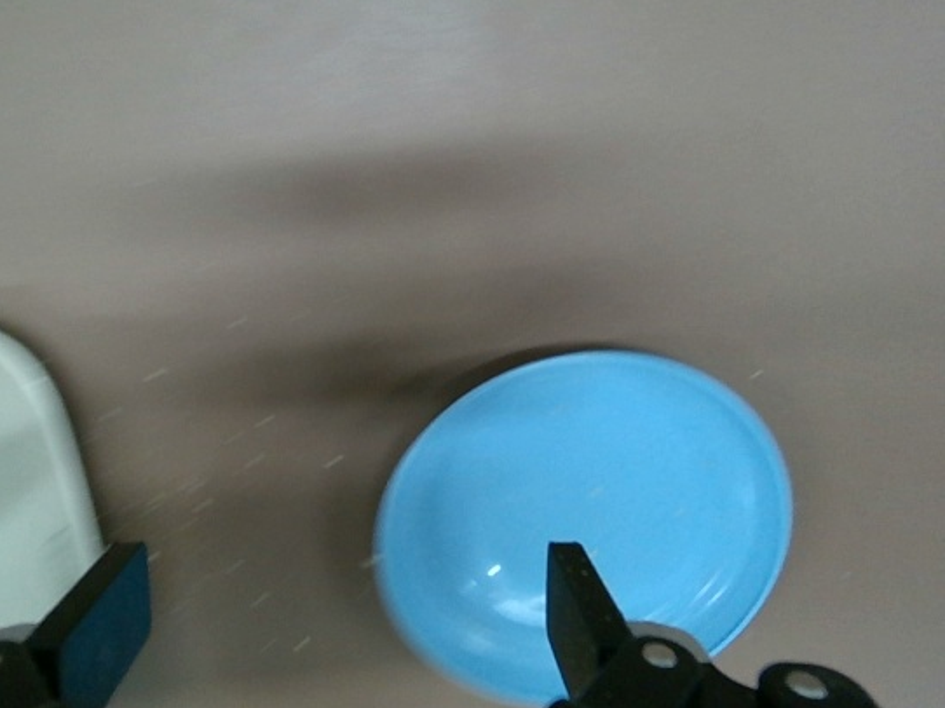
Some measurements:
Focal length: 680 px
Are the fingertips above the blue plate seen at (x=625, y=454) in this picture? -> No.
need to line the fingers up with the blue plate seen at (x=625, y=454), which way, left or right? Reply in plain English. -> right
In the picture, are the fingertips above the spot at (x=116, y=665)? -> Yes.
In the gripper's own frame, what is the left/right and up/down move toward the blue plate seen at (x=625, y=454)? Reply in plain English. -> It's 125 millimetres to the right and 29 millimetres down.
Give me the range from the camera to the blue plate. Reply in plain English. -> 334 millimetres or so.
